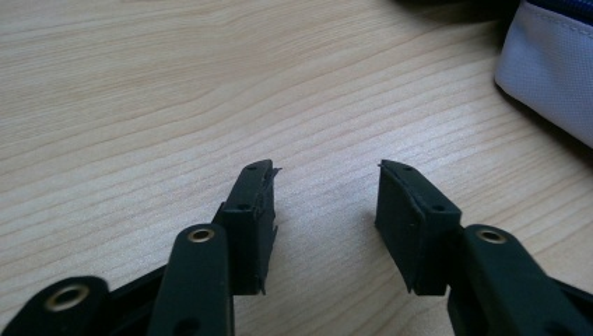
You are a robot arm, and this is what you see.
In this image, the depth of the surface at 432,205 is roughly 0.07 m.
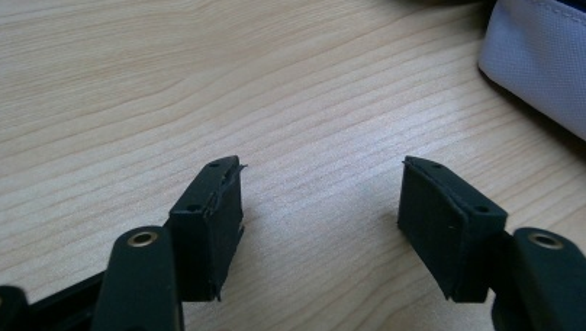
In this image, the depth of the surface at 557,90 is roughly 0.12 m.
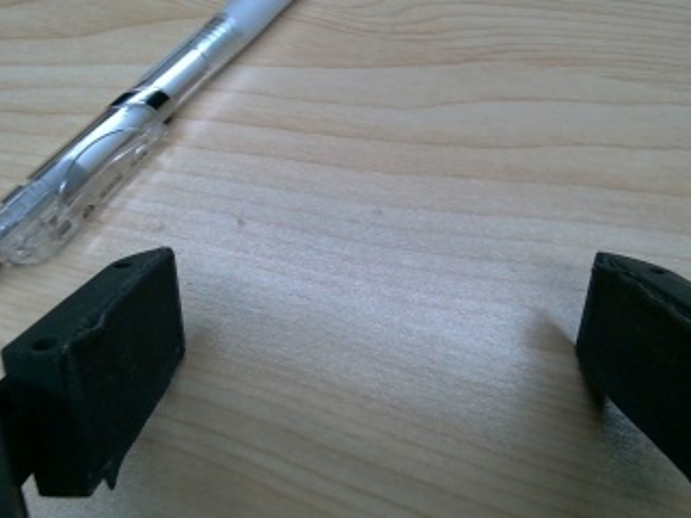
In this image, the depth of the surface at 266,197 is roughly 0.12 m.
